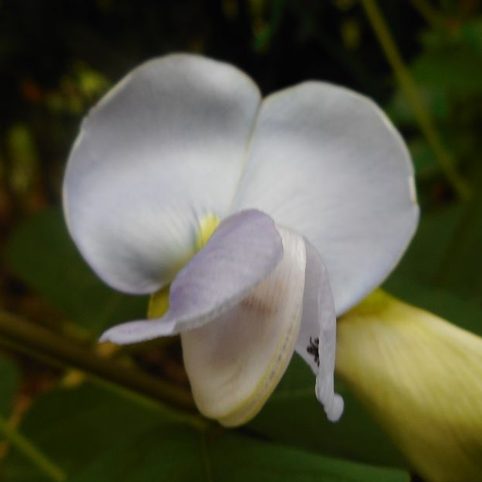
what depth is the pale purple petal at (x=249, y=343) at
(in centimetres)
6.2 centimeters
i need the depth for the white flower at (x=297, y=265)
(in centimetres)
6.1 centimeters
